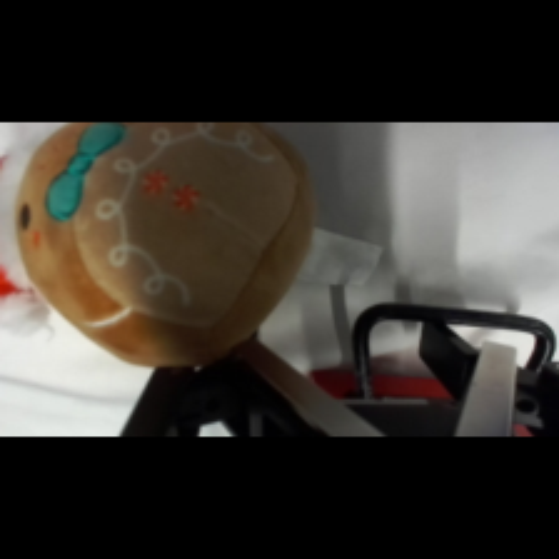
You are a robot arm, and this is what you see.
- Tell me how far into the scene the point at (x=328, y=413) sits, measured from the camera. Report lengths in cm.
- 7.7 cm.
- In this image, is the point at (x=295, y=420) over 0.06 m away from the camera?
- Yes.
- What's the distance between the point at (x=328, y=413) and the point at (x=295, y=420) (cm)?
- I get 1.0 cm.
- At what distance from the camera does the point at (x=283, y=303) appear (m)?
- Estimated at 0.180 m.
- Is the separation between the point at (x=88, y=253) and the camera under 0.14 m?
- Yes.
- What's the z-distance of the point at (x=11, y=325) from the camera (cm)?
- 17.7 cm.
